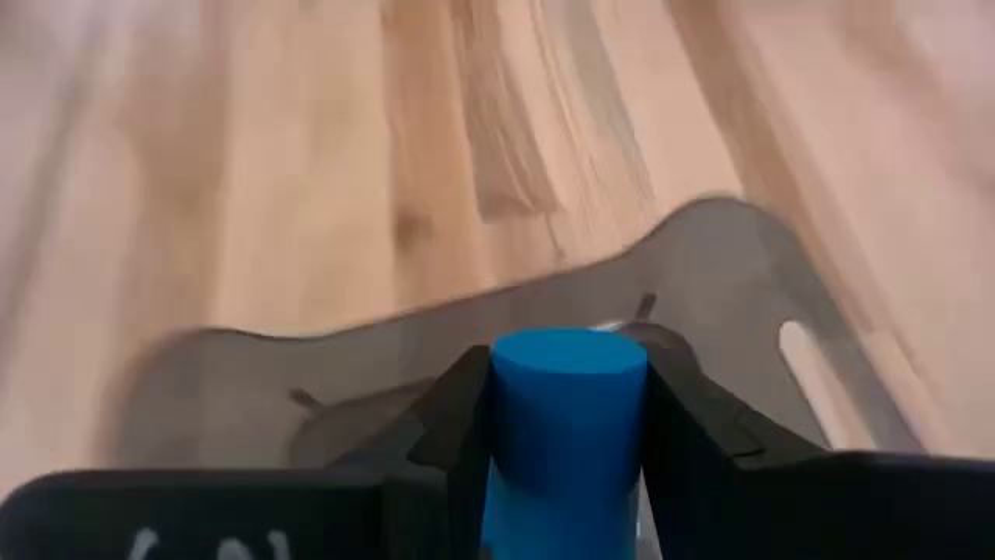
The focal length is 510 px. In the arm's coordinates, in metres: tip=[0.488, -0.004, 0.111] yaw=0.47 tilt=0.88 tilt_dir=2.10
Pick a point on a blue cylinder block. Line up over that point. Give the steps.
Blue cylinder block: at (568, 420)
Going straight down, the gripper lands at: (553, 368)
Error right in the image: about 0.002 m
Error up in the image: about -0.017 m
Image right, in the arm's axes = (cos(yaw), sin(yaw)) = (cos(0.47), sin(0.47)) = (0.892, 0.453)
Image up, in the arm's axes = (-sin(yaw), cos(yaw)) = (-0.453, 0.892)
Move = error right * image right + error up * image up = 0.002 * (0.892, 0.453) + (-0.017) * (-0.453, 0.892) = (0.009, -0.014) m
Target = tip + move = (0.488, -0.004) + (0.009, -0.014) = (0.497, -0.018) m
Length of the move = sqrt(0.009^2 + (-0.014)^2) = 0.017 m
Lined up to begin with (within 0.02 m)? 0.017 < 0.02, so yes
